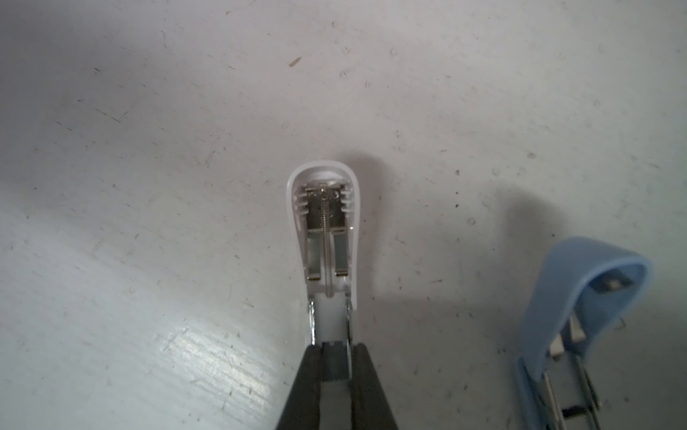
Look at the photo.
From the camera, how far is the spot at x=188, y=297? A rough figure will do.
roughly 13 centimeters

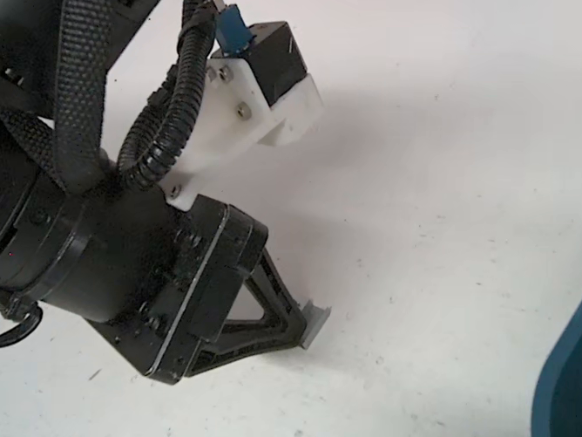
From the camera, how far is the spot at x=142, y=365? A rough figure will do.
roughly 22 centimeters

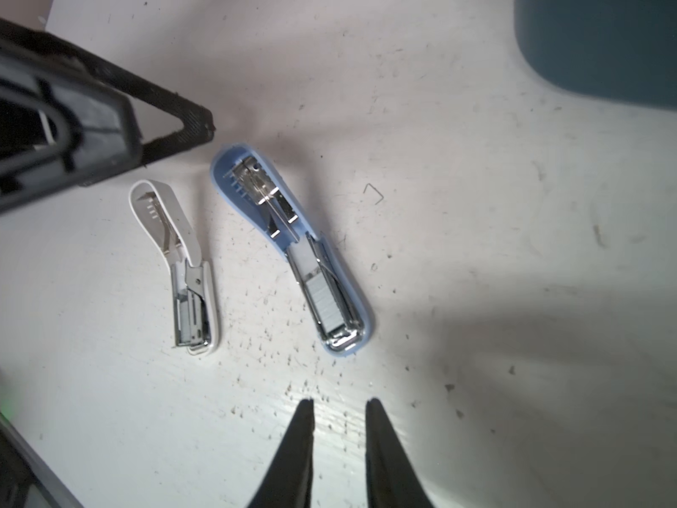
From the camera, how far is the spot at x=307, y=115? A rough figure will do.
roughly 18 centimeters

